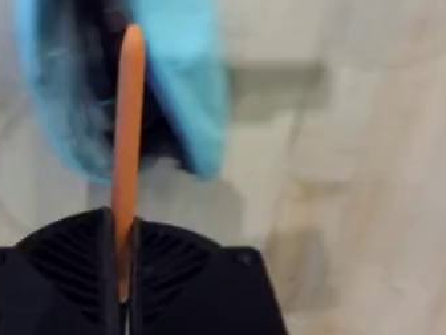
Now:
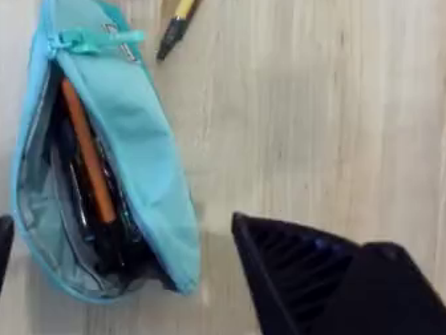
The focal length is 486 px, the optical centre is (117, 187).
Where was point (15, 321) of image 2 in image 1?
[10, 181]
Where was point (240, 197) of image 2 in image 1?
[283, 69]
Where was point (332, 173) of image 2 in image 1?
[401, 51]
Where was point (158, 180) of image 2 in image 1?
[190, 42]
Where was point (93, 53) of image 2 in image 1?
out of view
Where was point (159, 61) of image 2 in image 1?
out of view
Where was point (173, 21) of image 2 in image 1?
out of view
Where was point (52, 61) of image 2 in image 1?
out of view
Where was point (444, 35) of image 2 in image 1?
out of view
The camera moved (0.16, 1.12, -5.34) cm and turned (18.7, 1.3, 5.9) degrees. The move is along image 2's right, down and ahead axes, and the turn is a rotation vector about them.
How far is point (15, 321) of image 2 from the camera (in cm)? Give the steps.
Match in image 1: (10, 181)
Lens distortion: small
Corrected for the turn = (10, 181) rotated by (-18.7, -1.3, -5.9) degrees = (1, 358)
Parallax in y = 358 - 321 = 37 px
Pixels from centre = 358 - 187 = 171 px
Depth = (focal length * move down - pixels from centre * move ahead) / parallax = (486 * 1.12 - 171 * (-5.34)) / 37 = (544.32 - (-913.14)) / 37 = 1457.46 / 37 = 39.4 cm
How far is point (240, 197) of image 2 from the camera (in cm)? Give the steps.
Match in image 1: (283, 69)
Lens distortion: small
Corrected for the turn = (283, 69) rotated by (-18.7, -1.3, -5.9) degrees = (262, 215)
Parallax in x = 262 - 240 = 22 px
Pixels from centre = 262 - 117 = 145 px
Depth = (focal length * move right - pixels from centre * move ahead) / parallax = (486 * 0.16 - 145 * (-5.34)) / 22 = (77.76 - (-774.3)) / 22 = 852.06 / 22 = 38.7 cm
